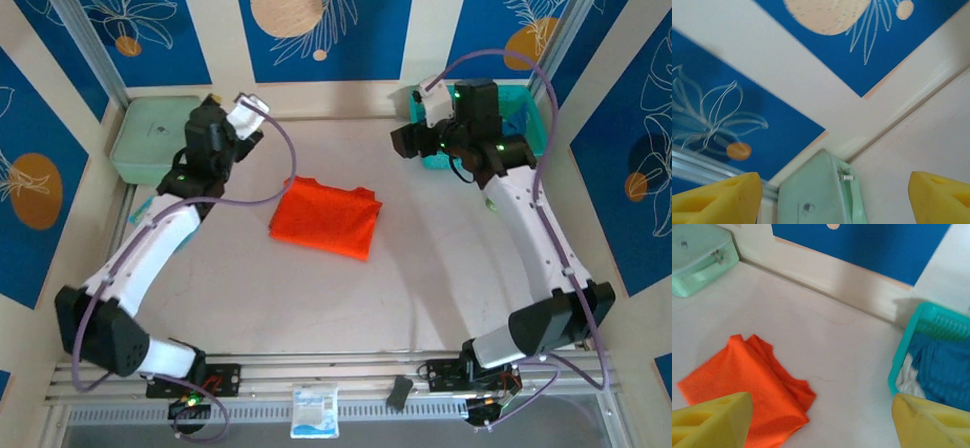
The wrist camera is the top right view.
Input: need to line up on the pale green zip case at (816, 199), how much each way
A) left 3.9 cm, then up 32.1 cm
B) right 3.9 cm, then down 32.1 cm
C) left 3.9 cm, then down 32.1 cm
D) right 3.9 cm, then up 32.1 cm
Output: C) left 3.9 cm, then down 32.1 cm
Input: find the forward offset of the pale green zip case at (816, 199) from the fingertips along the gripper's pointing direction
A) 15.6 cm
B) 25.5 cm
C) 68.1 cm
D) 41.6 cm
Output: B) 25.5 cm
